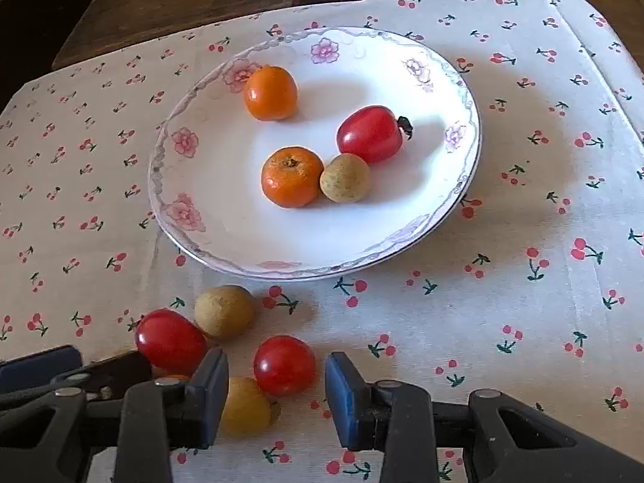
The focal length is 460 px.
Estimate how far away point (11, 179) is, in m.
0.346
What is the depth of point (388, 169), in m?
0.241
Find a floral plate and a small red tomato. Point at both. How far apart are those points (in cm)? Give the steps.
Floral plate: at (448, 199), depth ≈ 19.3 cm
Small red tomato: at (284, 364), depth ≈ 19.2 cm
Difference across the image ≈ 10.3 cm
Depth difference = 19.3 - 19.2 = 0.1 cm
Total distance = √(difference across the image² + depth difference²) = √(10.3² + 0.1²) = 10.3 cm
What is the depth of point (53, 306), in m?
0.267
